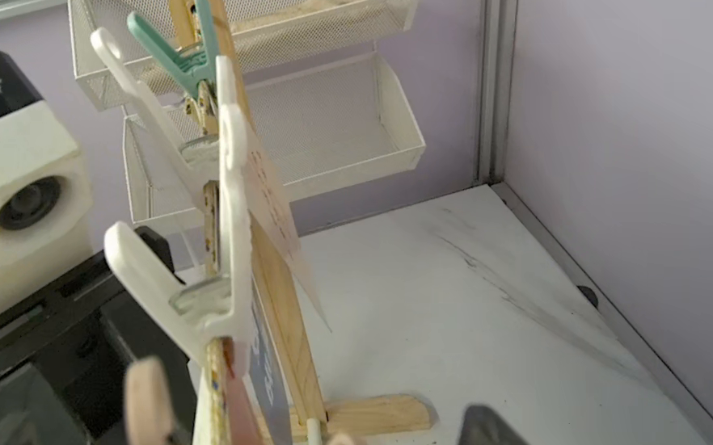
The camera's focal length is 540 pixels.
Tell me which of pixel column 502, row 213 and pixel column 638, row 391 sits nearer to the lens.
pixel column 638, row 391

What's farther from the viewpoint: pixel column 541, row 169 or pixel column 676, row 240?
pixel column 541, row 169

From the camera, how far is pixel column 584, row 1 in m?
0.584 meters

